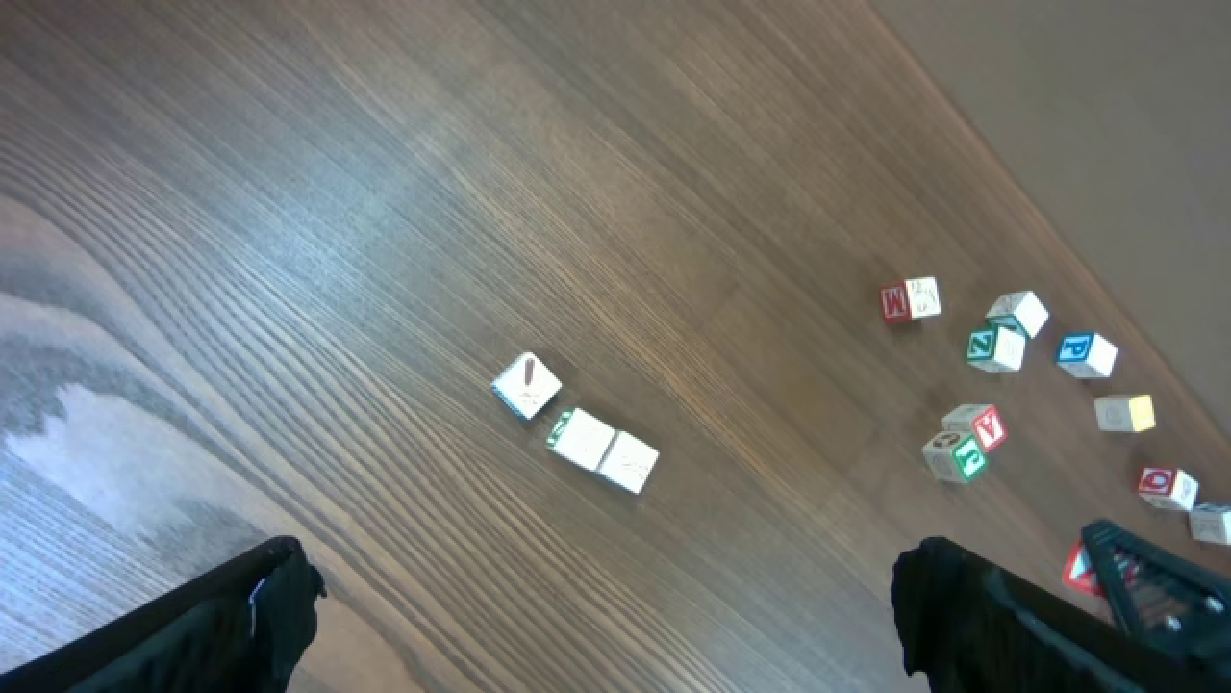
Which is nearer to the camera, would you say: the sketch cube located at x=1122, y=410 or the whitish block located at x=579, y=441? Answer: the whitish block
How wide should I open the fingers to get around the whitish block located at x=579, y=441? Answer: 3.5 cm
